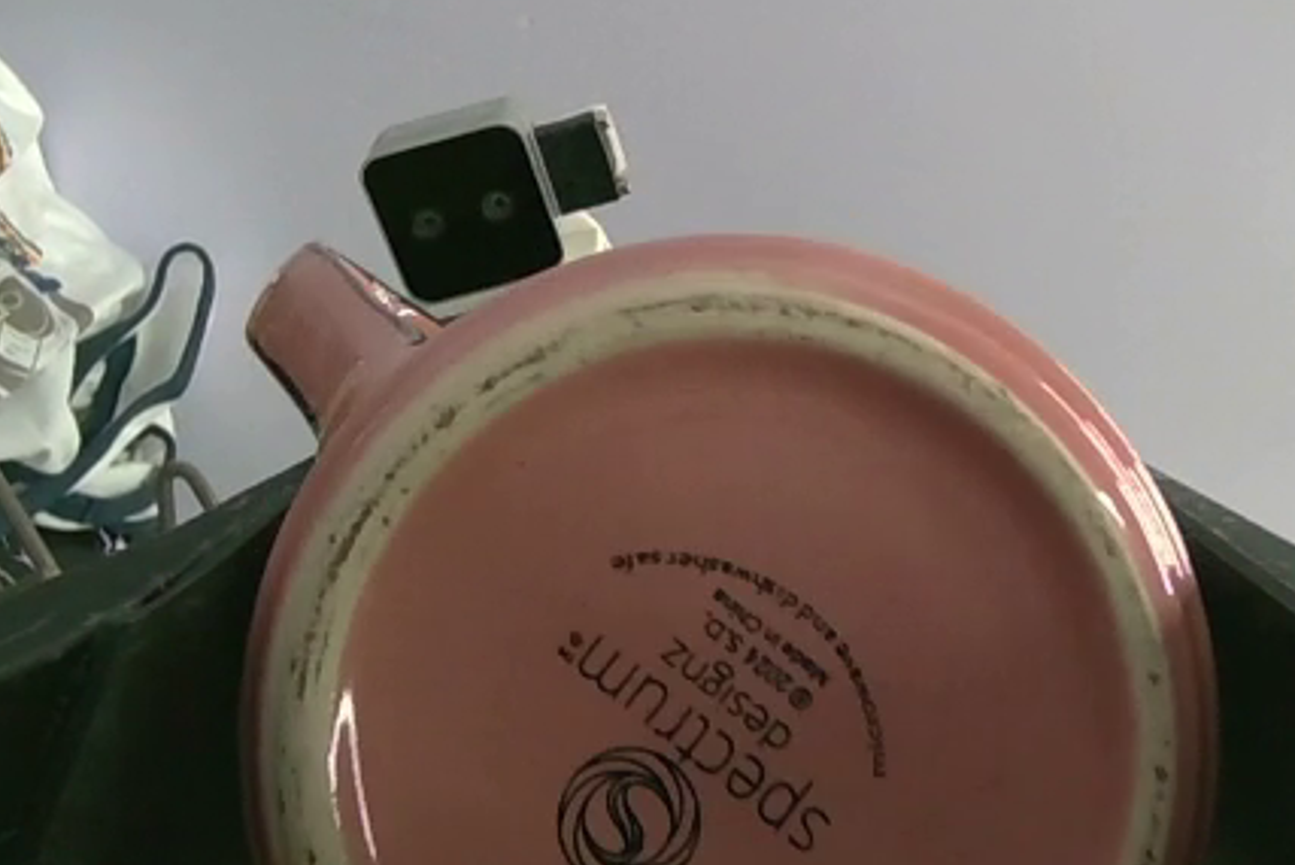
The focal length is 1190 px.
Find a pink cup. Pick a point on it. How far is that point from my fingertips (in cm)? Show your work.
Where the fingertips would meet: at (741, 480), depth: about 14.9 cm
Pink cup: at (729, 666), depth: about 10.1 cm
Ahead = object depth - fingertip depth = 10.1 - 14.9 = -4.8 cm
Right of the fingertips: about 0.0 cm
Down from the fingertips: about 1.0 cm
Total distance = sqrt(ahead^2 + right^2 + down^2) = sqrt((-4.8)^2 + 0.0^2 + 1.0^2) = 4.9 cm
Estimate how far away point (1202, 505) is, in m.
0.123
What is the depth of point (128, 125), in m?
0.754
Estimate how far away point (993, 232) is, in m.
0.763
